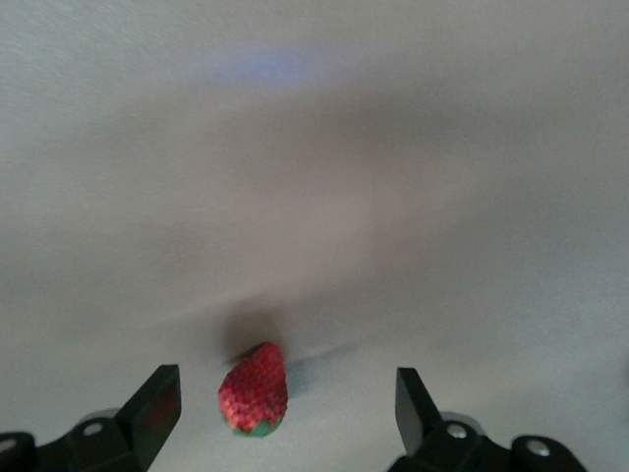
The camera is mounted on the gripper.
Find the gripper-frame vertical offset from the pointing axis to the red strawberry @ (252,392). Tell me briefly. Answer: 0.008 m down relative to the gripper axis.
Is the red strawberry @ (252,392) positioned to the left or right of the gripper in this frame? Tell me briefly. Answer: Going by the photo, left.
